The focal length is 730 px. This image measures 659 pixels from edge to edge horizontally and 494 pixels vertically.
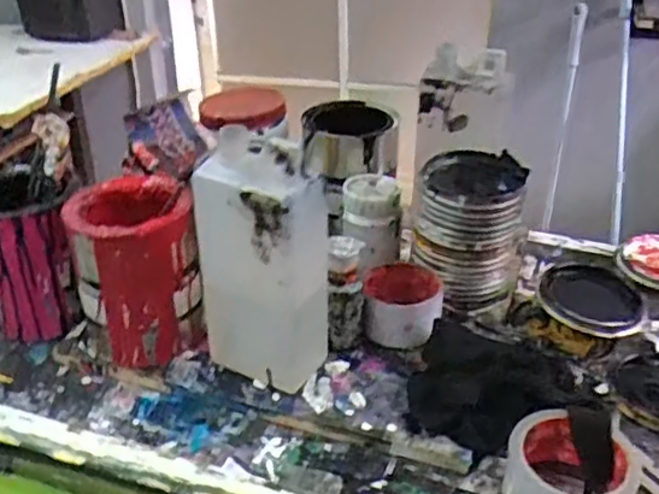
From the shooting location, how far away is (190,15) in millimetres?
2182

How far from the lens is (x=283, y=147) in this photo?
0.550m

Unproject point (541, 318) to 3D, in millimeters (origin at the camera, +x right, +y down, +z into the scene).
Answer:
(213, 72, 726)

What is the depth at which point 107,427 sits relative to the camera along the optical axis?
2.075 feet

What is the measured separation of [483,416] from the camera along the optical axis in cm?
61.8

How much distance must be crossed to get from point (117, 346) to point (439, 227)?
0.320 metres

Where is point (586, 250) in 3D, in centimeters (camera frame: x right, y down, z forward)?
(31.6, 0.4, 89.0)

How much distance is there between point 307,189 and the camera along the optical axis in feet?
1.844

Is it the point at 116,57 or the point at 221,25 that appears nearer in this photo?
the point at 116,57

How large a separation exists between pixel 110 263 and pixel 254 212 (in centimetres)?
14.5

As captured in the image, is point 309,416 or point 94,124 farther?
point 94,124

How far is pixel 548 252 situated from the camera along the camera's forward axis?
0.889m

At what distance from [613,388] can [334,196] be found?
346 millimetres

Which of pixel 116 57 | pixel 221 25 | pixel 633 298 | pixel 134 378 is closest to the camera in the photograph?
pixel 134 378

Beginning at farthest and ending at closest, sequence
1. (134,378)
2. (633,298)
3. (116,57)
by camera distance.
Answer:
(116,57) > (633,298) > (134,378)

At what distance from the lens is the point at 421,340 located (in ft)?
2.202

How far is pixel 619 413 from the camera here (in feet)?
2.066

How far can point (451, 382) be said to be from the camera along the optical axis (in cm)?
63.5

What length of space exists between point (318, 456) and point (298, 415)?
41 mm

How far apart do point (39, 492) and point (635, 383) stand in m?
0.517

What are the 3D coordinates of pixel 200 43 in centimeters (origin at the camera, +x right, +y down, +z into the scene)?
(-39.8, -62.8, 225.8)

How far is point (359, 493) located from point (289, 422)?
0.088 meters

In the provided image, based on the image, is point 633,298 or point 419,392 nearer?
point 419,392
